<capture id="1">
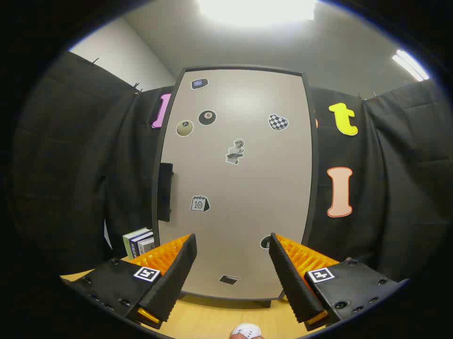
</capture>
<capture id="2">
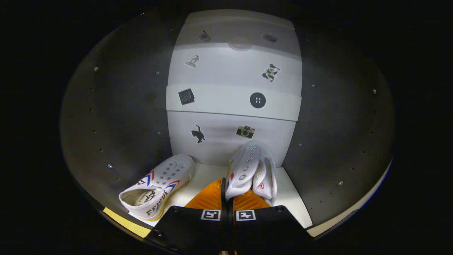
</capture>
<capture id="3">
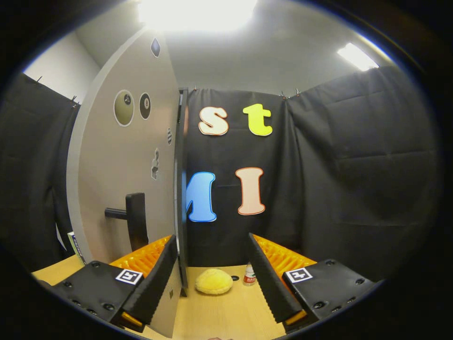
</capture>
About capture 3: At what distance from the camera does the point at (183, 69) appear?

95.3 cm.

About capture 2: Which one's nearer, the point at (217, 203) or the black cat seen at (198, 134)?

The point at (217, 203).

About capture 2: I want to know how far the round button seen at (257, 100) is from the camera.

25.9 cm.

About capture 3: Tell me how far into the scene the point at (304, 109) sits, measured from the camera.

79.5 cm.

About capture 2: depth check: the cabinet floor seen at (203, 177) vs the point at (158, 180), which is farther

The cabinet floor seen at (203, 177).

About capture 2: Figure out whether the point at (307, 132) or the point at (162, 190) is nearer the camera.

The point at (162, 190).

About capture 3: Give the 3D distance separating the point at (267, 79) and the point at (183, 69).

66.7 cm.

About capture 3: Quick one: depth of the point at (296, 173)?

82.2 cm.

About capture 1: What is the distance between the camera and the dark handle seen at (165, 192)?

31.5 cm.

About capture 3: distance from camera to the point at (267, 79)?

99.8 cm.

